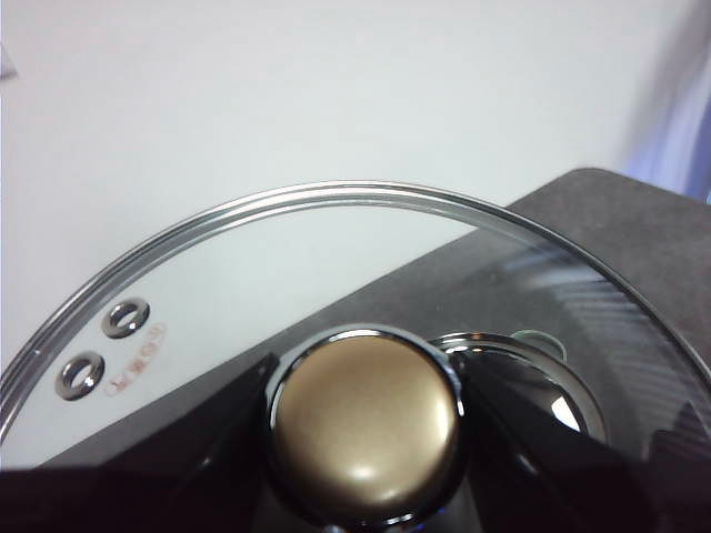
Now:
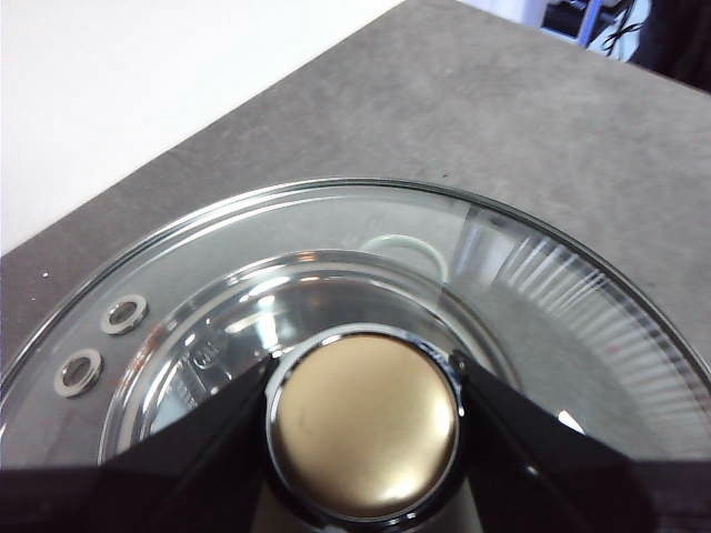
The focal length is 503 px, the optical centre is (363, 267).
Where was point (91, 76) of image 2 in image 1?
[355, 224]
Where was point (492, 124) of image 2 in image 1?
[632, 267]
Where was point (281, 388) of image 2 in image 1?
moved
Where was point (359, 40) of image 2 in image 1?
[528, 201]
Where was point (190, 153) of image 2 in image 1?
[401, 273]
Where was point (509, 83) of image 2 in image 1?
[651, 236]
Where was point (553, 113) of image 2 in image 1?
[688, 261]
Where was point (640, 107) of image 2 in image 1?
out of view
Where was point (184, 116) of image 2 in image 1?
[400, 249]
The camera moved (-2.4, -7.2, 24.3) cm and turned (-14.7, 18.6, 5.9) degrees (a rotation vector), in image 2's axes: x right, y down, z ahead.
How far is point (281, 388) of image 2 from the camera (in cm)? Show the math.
In image 1: it moved, so can't triangulate
Estimated depth ≈ 10.2 cm
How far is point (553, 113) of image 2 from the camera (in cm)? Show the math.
In image 1: (688, 261)
Lens distortion: small
Corrected for the turn = (688, 261) rotated by (14.7, -18.6, -5.9) degrees = (490, 115)
Parallax in x = 490 - 553 = -63 px
Pixels from centre = 490 - 363 = 127 px
Depth = (focal length × move right - pixels from centre × move ahead) / parallax = (503 × (-2.4) - 127 × 24.3) / (-63) = (-1207.2 - 3086.1) / (-63) = -4293.3 / (-63) = 68.1 cm
